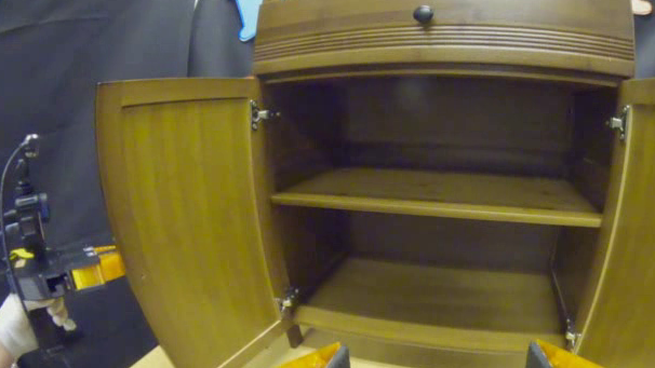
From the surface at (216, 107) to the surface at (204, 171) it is 105 millimetres.
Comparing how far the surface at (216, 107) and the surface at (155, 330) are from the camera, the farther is the surface at (216, 107).
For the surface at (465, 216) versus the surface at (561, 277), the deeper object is the surface at (561, 277).
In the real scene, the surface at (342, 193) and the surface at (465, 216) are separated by 221 millimetres, point to point.
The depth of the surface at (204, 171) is 494 millimetres.
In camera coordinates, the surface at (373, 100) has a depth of 849 millimetres.
